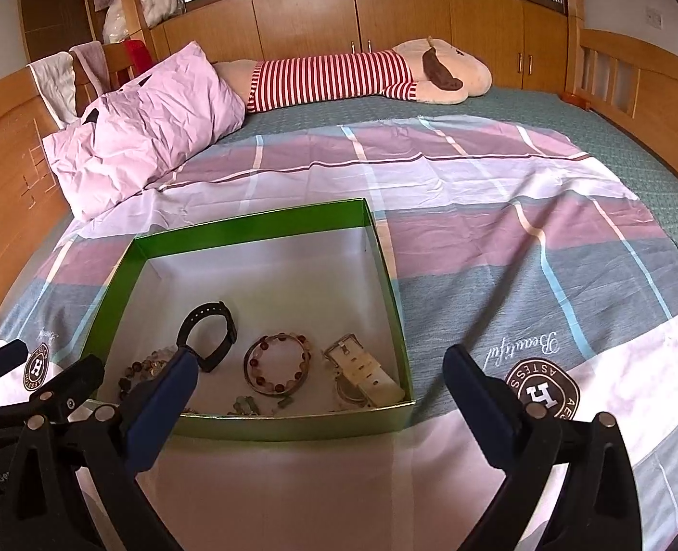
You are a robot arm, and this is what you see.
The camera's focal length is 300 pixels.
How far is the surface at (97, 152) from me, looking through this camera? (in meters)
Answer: 0.489 meters.
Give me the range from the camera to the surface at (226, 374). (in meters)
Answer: 0.248 meters.
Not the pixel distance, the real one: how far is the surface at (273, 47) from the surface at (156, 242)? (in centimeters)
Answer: 102.0 centimeters.
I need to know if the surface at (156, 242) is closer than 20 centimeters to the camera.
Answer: Nope.
